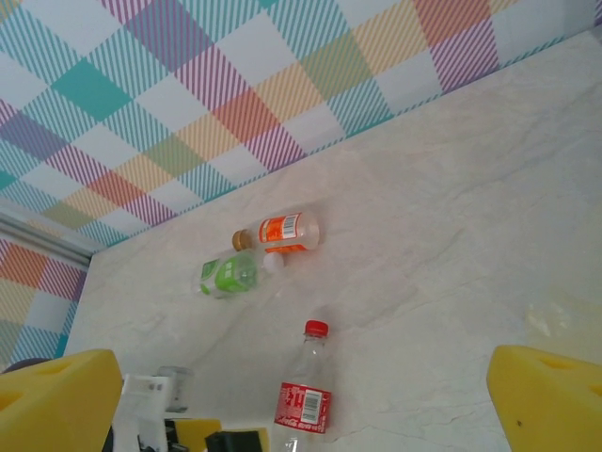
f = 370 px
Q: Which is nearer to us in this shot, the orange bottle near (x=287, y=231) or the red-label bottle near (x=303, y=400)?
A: The red-label bottle.
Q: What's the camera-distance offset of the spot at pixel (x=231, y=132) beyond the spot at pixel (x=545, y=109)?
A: 17.6 cm.
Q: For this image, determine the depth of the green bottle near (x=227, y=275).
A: 58.1 cm.
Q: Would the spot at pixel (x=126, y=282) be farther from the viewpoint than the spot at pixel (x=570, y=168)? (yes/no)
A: Yes.
